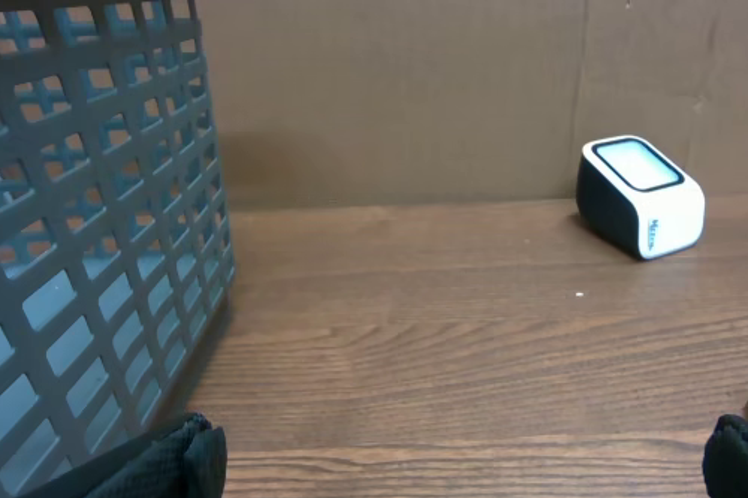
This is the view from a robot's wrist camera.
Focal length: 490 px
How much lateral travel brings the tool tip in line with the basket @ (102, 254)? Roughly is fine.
Left: 6in
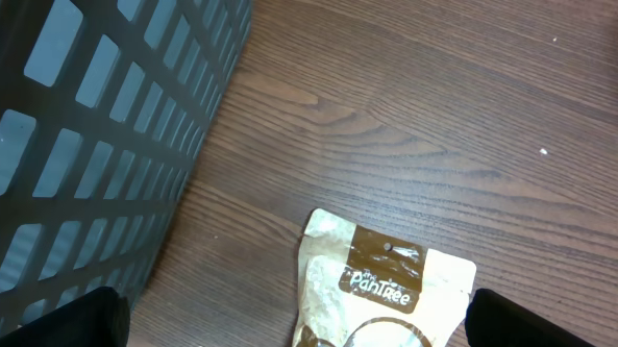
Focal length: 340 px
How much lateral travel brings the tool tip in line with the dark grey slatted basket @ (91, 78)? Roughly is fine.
Left: 3in
